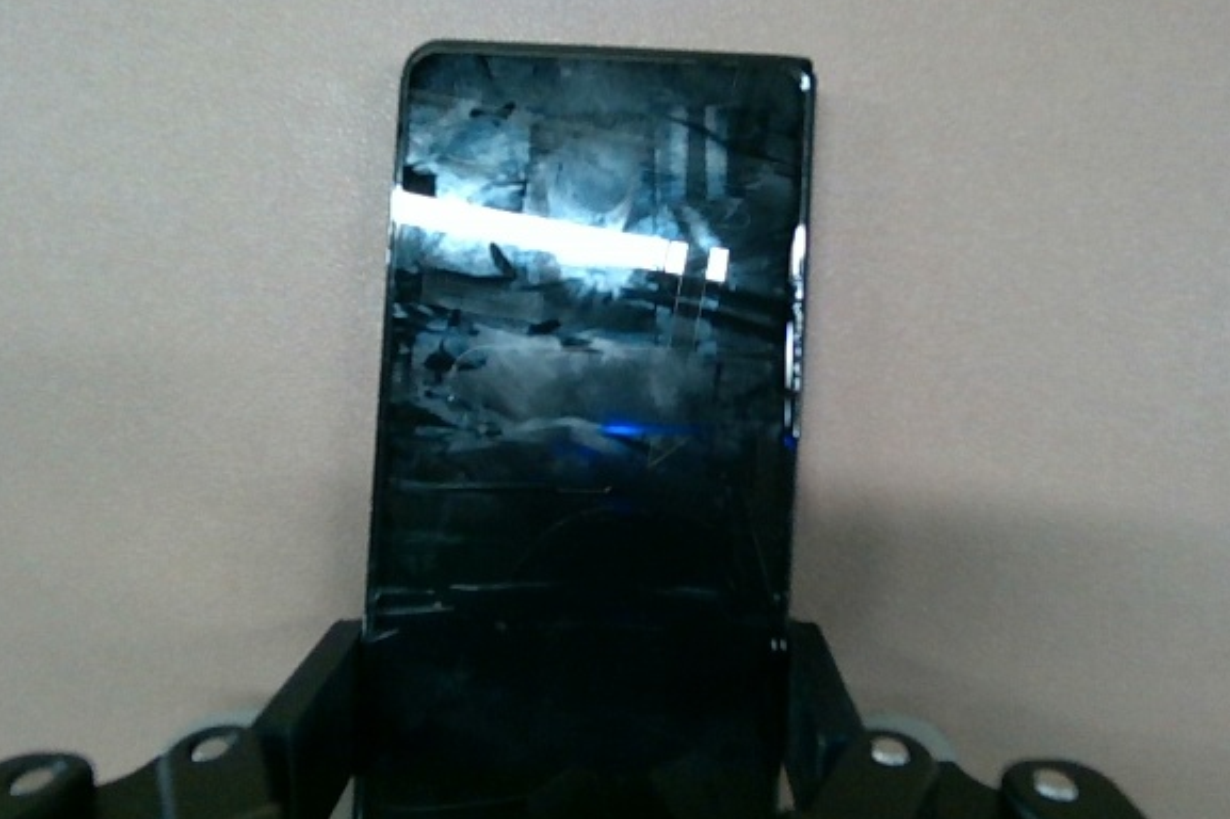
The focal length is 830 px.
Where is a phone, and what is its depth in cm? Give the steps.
Pixel: (576, 645)
Edge pixels: (378, 449), (794, 468)
Apparent size = sqrt((794 - 378)**2 + (468 - 449)**2) = 416 px
Real size ~ 7.0 cm
Distance = focal length * real size / apparent size = 830 * 7.0 / 416 = 14.0 cm
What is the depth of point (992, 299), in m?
0.150
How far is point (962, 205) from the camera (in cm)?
15.0
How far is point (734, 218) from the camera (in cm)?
13.8
